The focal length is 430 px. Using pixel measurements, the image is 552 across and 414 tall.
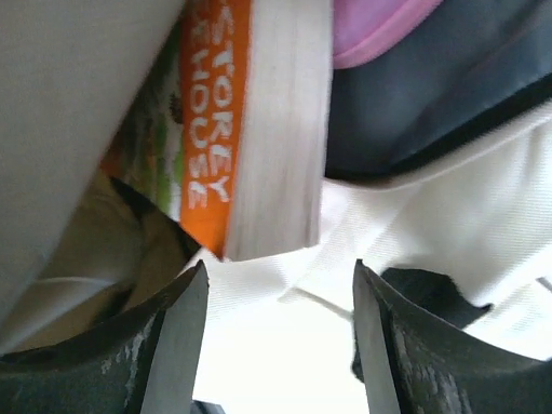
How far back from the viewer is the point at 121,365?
0.08m

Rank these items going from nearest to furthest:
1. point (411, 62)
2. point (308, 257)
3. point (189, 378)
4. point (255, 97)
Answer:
point (189, 378) → point (255, 97) → point (411, 62) → point (308, 257)

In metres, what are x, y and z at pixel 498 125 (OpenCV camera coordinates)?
(0.072, -0.026, 0.133)

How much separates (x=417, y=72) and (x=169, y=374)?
0.14 metres

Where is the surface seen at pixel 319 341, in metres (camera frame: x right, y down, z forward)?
(0.022, 0.068, 0.214)

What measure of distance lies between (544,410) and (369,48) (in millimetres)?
149

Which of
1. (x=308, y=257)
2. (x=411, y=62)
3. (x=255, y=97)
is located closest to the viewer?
(x=255, y=97)

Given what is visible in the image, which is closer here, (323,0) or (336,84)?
(323,0)

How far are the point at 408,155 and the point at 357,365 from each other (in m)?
0.10

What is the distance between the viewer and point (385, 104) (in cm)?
17.9

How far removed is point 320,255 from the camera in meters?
0.21

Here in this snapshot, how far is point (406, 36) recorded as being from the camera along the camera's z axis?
0.17m

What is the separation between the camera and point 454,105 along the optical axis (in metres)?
0.15

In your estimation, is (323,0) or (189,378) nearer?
(189,378)

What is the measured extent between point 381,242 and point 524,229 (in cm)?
6.0

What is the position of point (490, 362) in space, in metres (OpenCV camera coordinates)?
(0.034, 0.025, 0.064)

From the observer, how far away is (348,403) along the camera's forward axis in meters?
0.24

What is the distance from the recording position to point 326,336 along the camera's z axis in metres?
0.21

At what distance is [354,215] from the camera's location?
0.20 metres

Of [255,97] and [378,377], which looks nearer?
[378,377]

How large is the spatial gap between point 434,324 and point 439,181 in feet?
0.32

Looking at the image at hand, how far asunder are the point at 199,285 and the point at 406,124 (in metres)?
0.10

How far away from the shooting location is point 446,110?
0.498 feet
